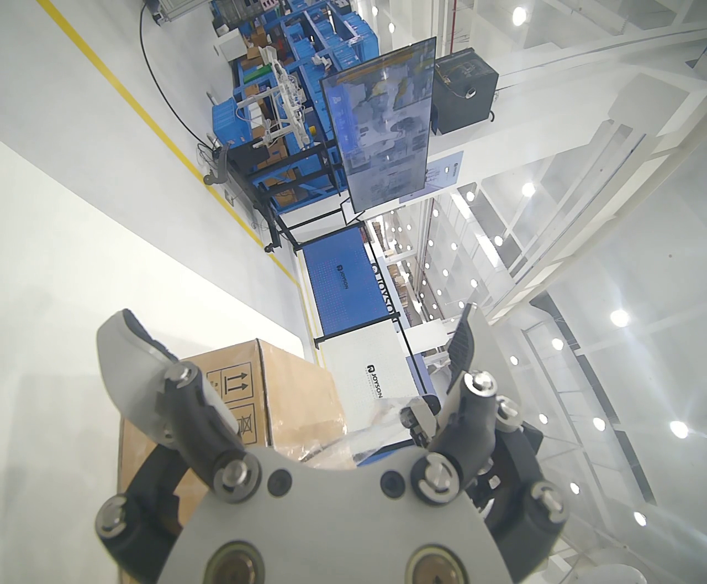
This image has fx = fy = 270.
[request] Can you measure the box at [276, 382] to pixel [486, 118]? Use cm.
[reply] 418
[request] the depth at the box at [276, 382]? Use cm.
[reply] 26
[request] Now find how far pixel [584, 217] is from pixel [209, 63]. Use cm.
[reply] 555
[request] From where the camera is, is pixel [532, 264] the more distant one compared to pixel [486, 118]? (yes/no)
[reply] Yes.
